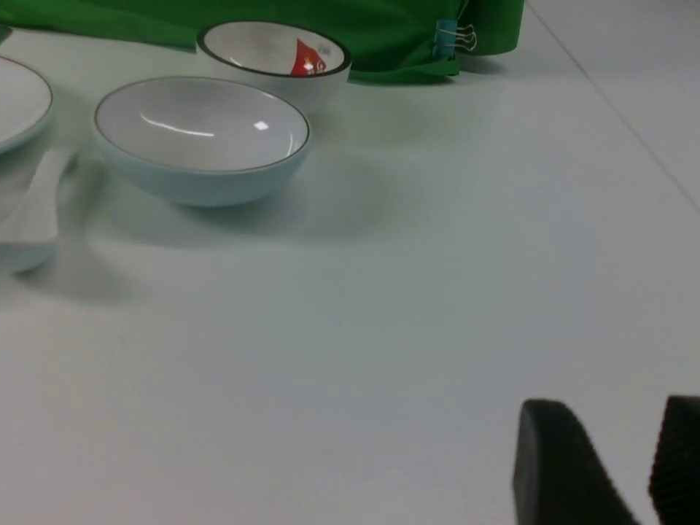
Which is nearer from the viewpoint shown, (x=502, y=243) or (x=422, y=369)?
(x=422, y=369)

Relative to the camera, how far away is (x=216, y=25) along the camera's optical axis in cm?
50.9

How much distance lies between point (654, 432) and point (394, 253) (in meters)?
0.171

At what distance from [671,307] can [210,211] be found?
0.284 metres

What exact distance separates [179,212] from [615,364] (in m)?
0.262

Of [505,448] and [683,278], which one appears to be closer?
[505,448]

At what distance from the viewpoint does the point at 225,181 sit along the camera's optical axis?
14.32 inches

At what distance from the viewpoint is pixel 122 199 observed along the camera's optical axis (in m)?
0.403

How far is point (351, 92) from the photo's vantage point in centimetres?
58.9

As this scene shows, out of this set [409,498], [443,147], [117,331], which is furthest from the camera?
[443,147]

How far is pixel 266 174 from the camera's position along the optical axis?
37.6cm

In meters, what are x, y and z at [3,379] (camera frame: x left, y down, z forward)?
(0.145, 0.049, 0.283)

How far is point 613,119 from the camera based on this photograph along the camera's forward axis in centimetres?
62.7

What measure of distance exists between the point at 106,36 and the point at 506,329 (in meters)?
0.454

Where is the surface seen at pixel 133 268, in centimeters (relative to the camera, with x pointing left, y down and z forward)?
(11.4, 0.3, 35.3)

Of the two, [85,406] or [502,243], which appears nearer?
[85,406]

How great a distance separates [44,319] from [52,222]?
0.078 metres

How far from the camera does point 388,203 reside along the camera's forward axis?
443mm

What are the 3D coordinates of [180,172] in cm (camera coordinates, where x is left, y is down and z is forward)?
(8.9, -4.8, 35.5)

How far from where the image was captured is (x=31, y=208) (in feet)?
1.254

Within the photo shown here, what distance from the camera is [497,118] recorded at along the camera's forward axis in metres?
0.590

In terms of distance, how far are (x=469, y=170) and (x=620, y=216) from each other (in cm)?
11.4

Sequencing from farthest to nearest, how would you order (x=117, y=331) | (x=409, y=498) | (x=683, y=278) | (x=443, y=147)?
(x=443, y=147), (x=683, y=278), (x=117, y=331), (x=409, y=498)
